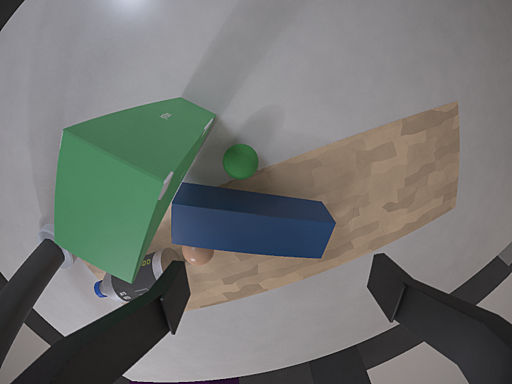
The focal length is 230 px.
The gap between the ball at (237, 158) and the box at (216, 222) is 0.9 inches.
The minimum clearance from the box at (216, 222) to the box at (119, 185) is 1.2 inches.
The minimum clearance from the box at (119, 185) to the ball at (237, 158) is 1.1 inches.
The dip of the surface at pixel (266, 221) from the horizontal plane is 0°.
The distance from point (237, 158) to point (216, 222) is 2.8 inches.
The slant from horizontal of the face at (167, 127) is 90°.
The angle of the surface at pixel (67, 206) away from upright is 90°.
